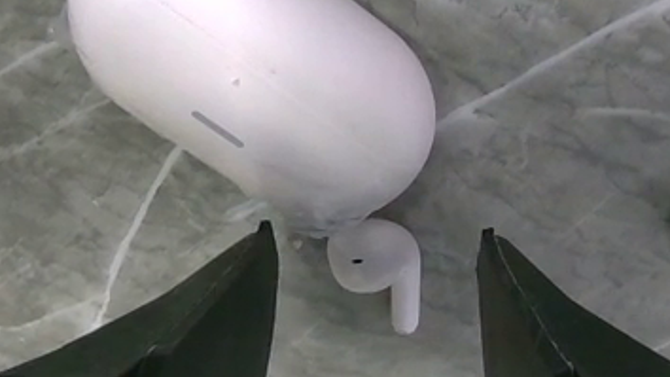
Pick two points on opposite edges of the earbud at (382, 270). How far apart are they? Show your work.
Physical size ≈ 1.5 cm
Endpoints: (364, 292), (412, 236)
Apparent size = √((412 − 364)² + (292 − 236)²) = 74 px
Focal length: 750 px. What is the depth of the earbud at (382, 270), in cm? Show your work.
Distance = focal length × physical size / apparent size = 750 × 1.5 / 74 = 15.2 cm
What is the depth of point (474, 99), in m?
0.146
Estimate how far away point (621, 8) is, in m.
0.136
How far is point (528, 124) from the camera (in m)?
0.148
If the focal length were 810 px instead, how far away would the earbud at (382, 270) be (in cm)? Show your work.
Distance = focal length × physical size / apparent size = 810 × 1.5 / 74 = 16.4 cm
